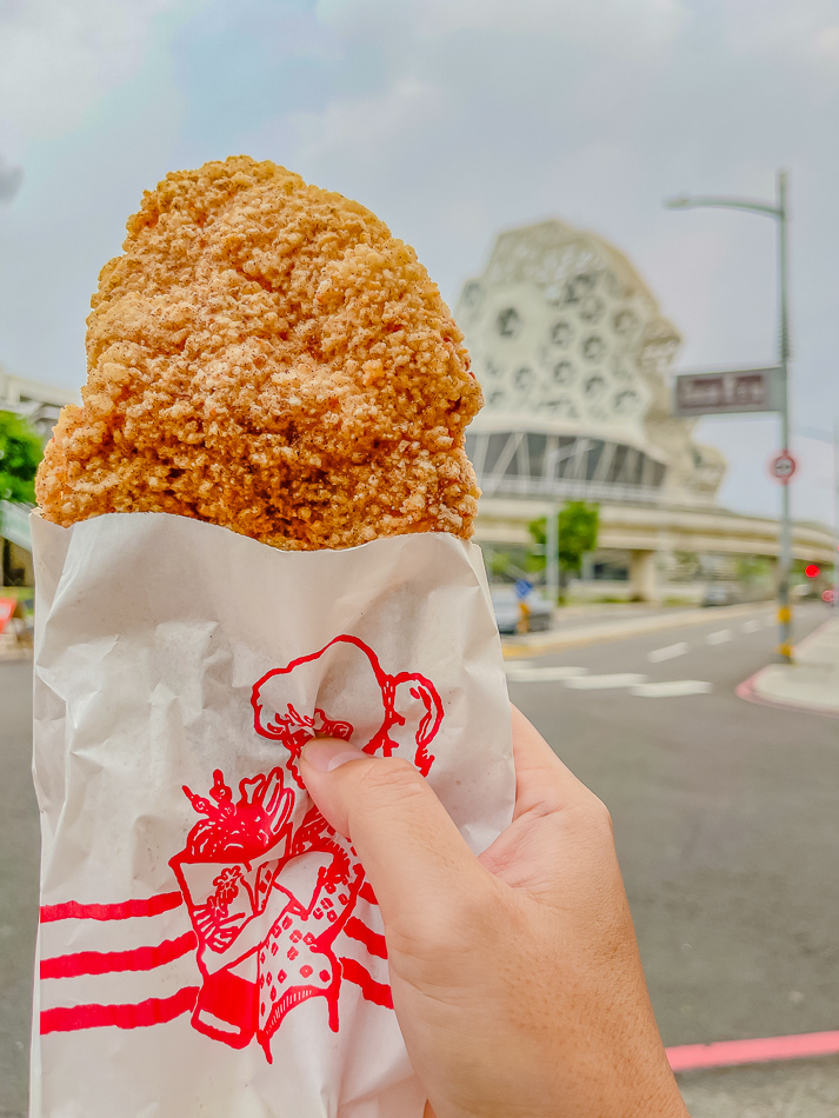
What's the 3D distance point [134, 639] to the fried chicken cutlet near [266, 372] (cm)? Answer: 8.7 centimeters
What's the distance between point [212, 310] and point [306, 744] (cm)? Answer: 13.2 centimeters
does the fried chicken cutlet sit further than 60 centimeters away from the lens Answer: nope
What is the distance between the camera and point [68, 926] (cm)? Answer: 26.5 centimeters
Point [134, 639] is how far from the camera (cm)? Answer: 26.7 centimeters
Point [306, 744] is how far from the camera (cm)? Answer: 27.5 centimeters
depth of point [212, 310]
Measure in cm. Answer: 26.9 centimeters
